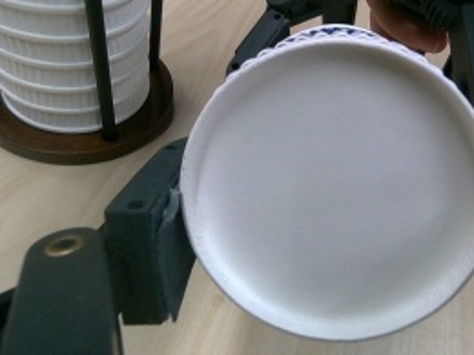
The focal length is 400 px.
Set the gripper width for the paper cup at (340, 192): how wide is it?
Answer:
61 mm
